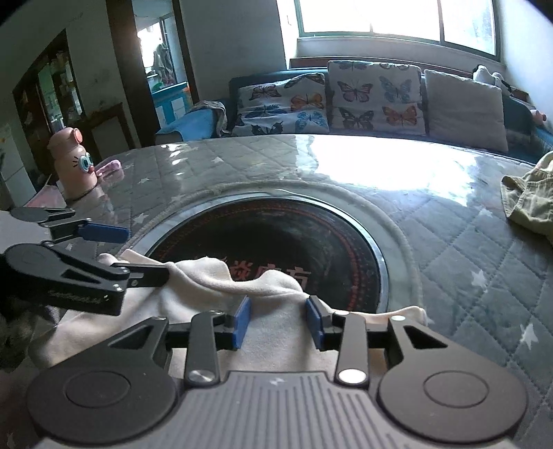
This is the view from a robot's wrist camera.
When you look at this picture and think about how far things are from the camera, which would you say is nearer, the spot at (360, 427) or the spot at (281, 236)?
Answer: The spot at (360, 427).
Which is nearer to the camera, would you say: the spot at (290, 355) or the spot at (464, 79)?
Answer: The spot at (290, 355).
Depth of the spot at (172, 82) from the viewer?
Answer: Roughly 327.0 cm.
